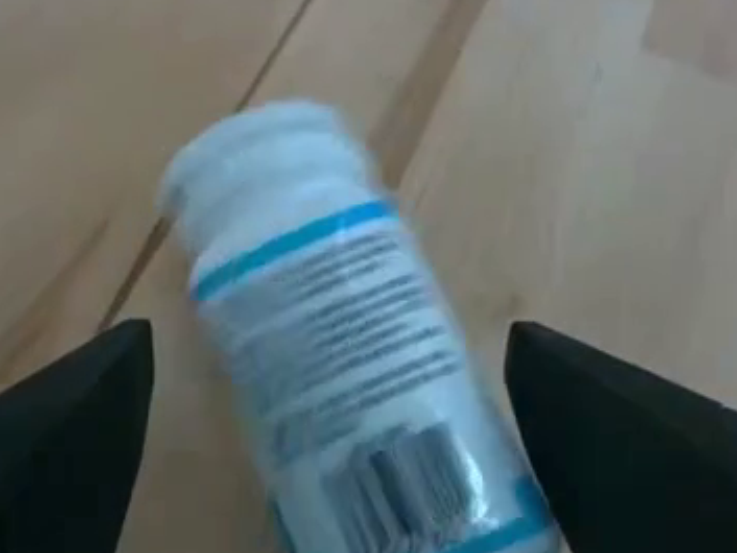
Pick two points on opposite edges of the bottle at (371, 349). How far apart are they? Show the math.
Real size ≈ 3.2 cm
Edge pixels: (236, 411), (449, 315)
Size in pixels = √((449 − 236)² + (411 − 315)²) = 234 px
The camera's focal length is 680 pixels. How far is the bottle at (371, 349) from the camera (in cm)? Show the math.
Distance = focal length × real size ÷ size in pixels = 680 × 3.2 ÷ 234 = 9.3 cm
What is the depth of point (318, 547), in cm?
7.9
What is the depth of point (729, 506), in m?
0.062
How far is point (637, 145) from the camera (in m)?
0.170
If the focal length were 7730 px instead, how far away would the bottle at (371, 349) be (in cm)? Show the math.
Distance = focal length × real size ÷ size in pixels = 7730 × 3.2 ÷ 234 = 105.7 cm
